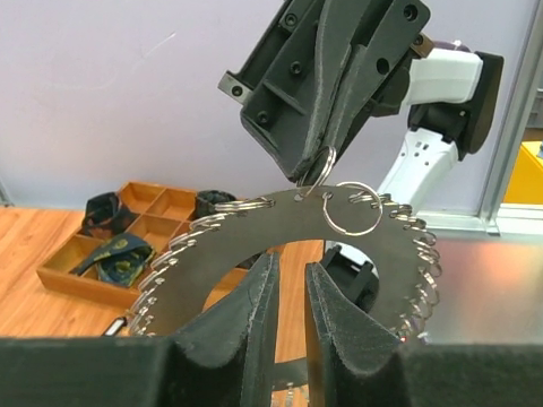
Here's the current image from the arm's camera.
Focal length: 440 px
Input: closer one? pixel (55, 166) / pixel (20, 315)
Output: pixel (20, 315)
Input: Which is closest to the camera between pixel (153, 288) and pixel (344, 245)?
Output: pixel (153, 288)
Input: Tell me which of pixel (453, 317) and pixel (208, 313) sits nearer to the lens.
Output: pixel (208, 313)
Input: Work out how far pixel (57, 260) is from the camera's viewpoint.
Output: 74.1 centimetres
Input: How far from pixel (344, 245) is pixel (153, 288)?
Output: 39.1 centimetres
